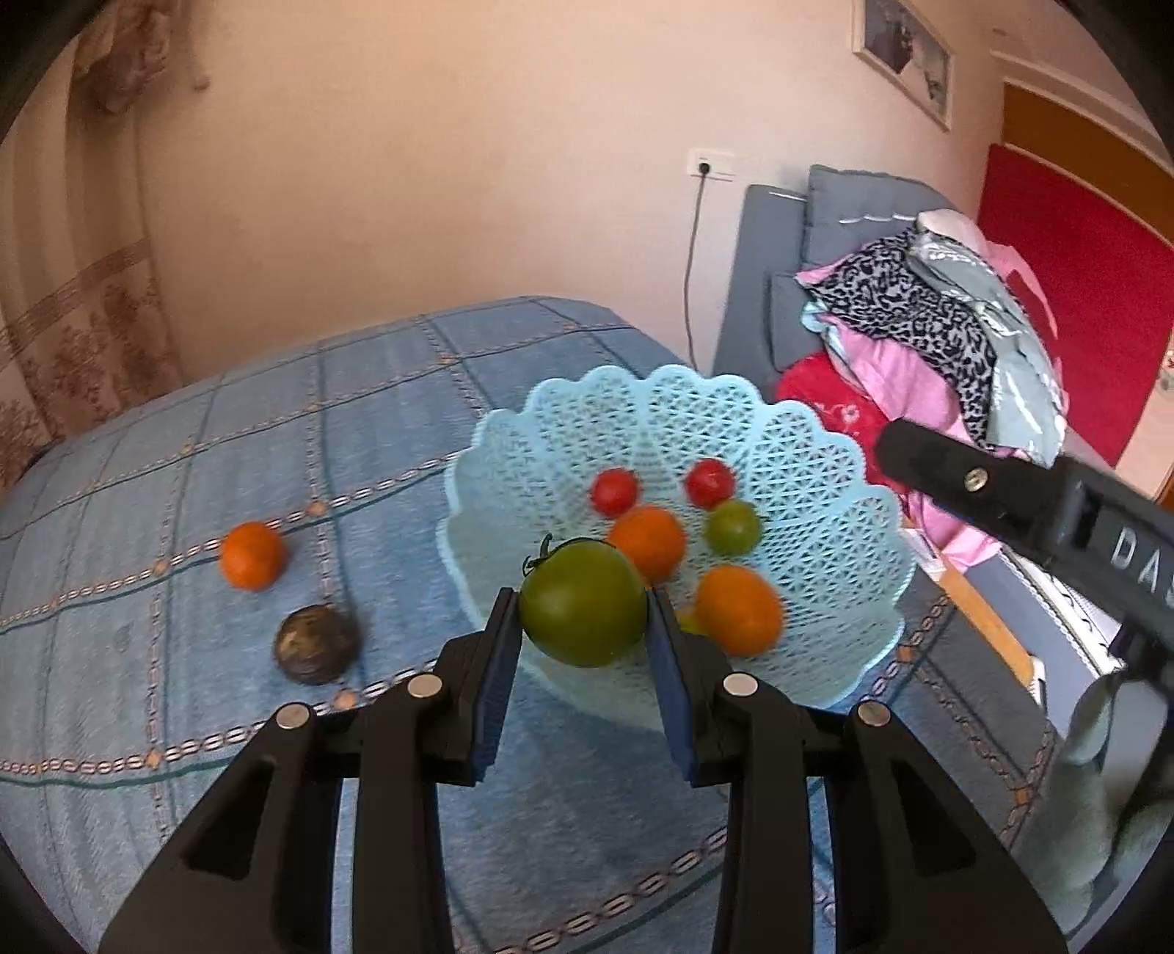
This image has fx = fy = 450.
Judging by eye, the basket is 20.6 centimeters from the camera.
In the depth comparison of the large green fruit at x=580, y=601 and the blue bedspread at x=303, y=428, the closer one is the large green fruit.
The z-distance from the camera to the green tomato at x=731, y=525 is 21.6 centimeters.
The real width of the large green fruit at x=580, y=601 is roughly 3.3 centimeters.
